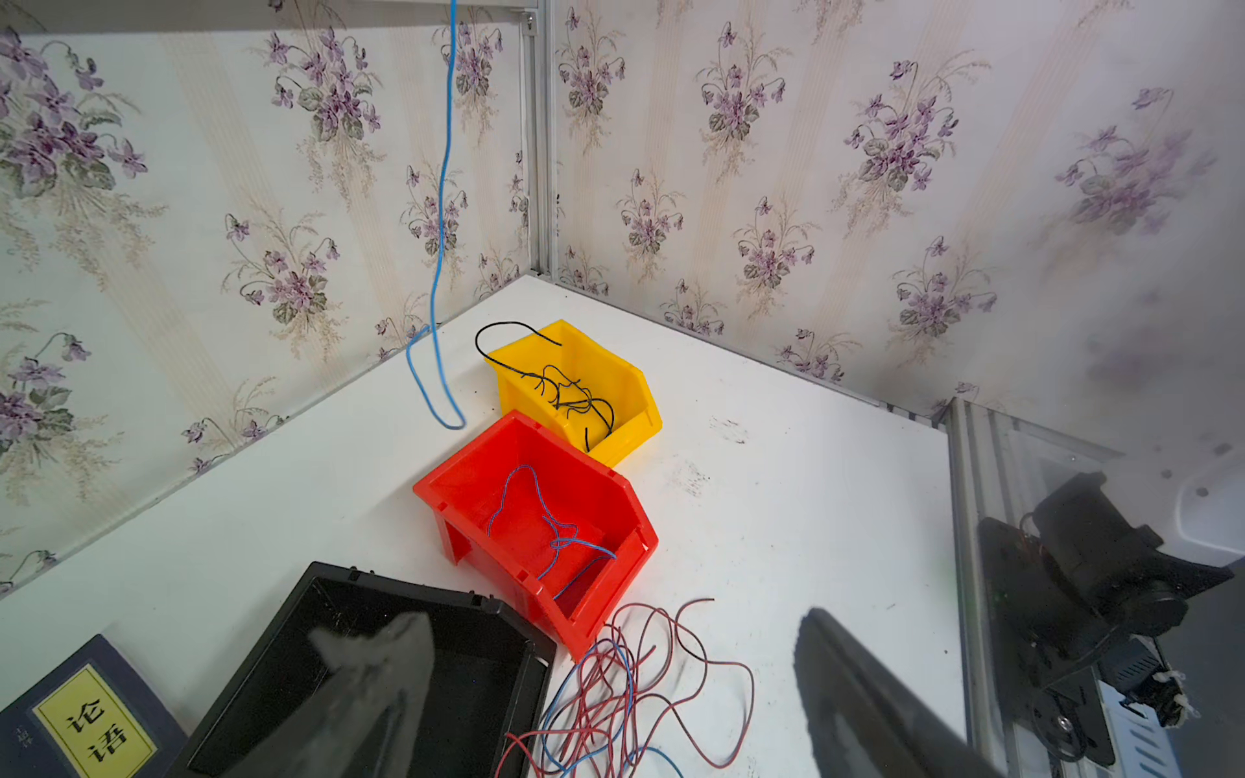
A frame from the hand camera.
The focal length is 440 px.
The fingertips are 11.2 in off the table.
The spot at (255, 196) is 8.2 in above the table.
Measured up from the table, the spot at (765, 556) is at 0.0 in.
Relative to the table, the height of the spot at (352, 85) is 11.4 in.
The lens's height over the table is 15.2 in.
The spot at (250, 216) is 7.6 in above the table.
